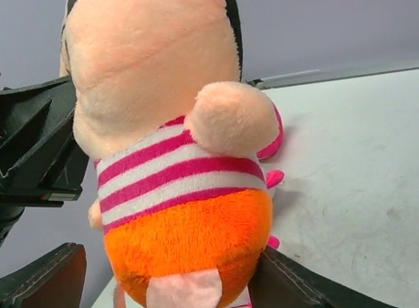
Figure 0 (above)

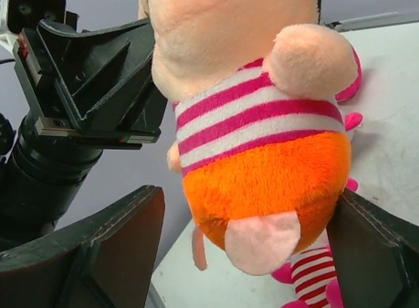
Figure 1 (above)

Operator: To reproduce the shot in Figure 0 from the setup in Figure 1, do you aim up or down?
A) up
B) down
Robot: A)
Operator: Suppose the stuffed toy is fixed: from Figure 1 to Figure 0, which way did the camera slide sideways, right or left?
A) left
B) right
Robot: B)
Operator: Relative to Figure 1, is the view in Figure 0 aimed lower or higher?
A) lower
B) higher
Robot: B)
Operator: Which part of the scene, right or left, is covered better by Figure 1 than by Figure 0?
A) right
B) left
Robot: B)
